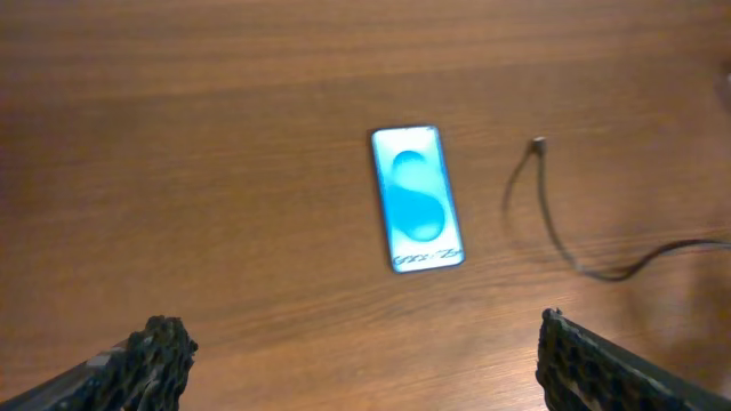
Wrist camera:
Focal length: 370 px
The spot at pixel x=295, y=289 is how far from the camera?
Estimated at 0.360 m.
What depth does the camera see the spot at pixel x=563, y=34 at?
I'd estimate 0.498 m.
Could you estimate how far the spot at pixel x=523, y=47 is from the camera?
About 0.483 m from the camera.
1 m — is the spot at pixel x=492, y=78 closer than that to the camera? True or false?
true
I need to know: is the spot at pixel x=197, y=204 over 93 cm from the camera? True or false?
false
